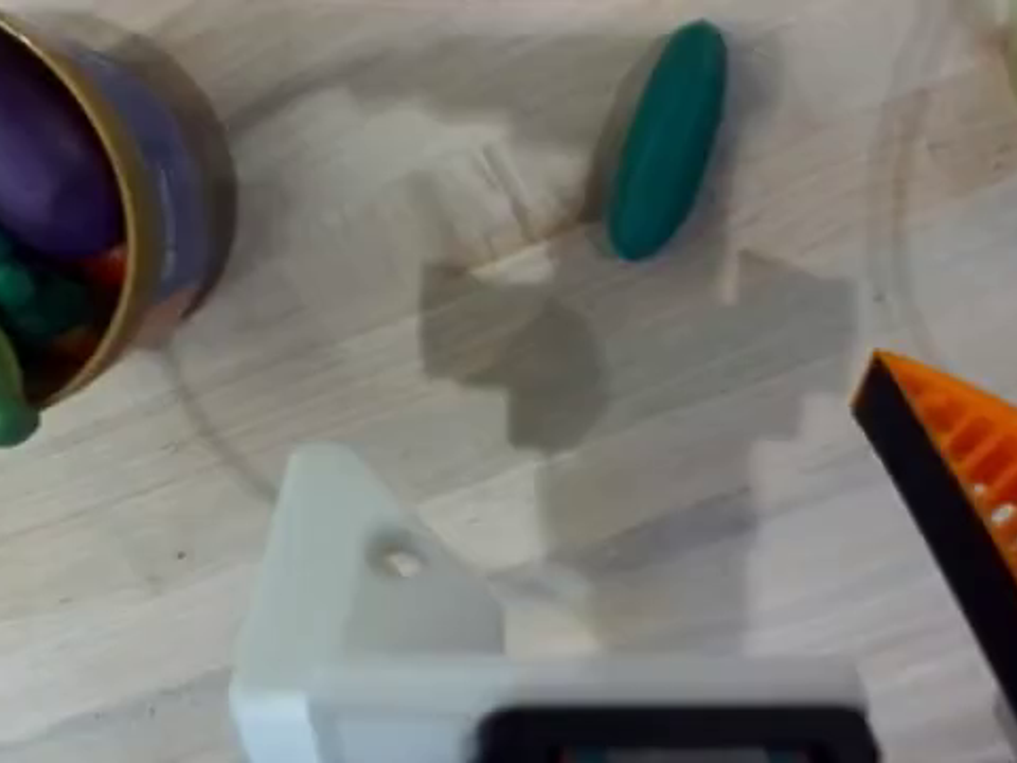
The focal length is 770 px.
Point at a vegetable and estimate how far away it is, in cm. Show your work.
Position in the image: (668, 138)
Edge pixels: (625, 128), (711, 153)
Apparent span = sqrt((711 - 625)^2 + (153 - 128)^2) = 90 px
Real span ≈ 3.5 cm
Distance = focal length * real span / apparent span = 770 * 3.5 / 90 = 29.9 cm
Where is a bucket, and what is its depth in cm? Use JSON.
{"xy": [170, 202], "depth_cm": 28.1}
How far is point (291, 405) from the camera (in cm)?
35.6
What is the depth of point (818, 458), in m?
0.347
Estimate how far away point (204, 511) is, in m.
0.366
